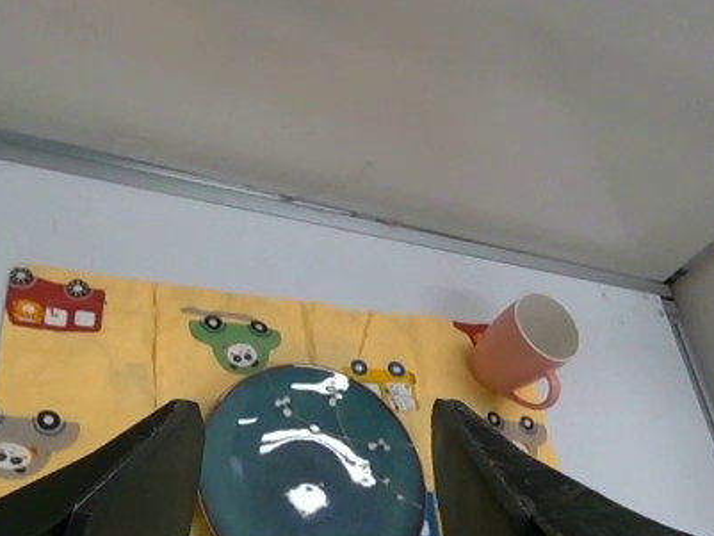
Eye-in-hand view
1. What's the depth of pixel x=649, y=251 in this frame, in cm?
99.2 cm
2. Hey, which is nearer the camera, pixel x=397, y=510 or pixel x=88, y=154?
Pixel x=397, y=510
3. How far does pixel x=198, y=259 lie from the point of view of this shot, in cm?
69.7 cm
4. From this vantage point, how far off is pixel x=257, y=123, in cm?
72.2 cm
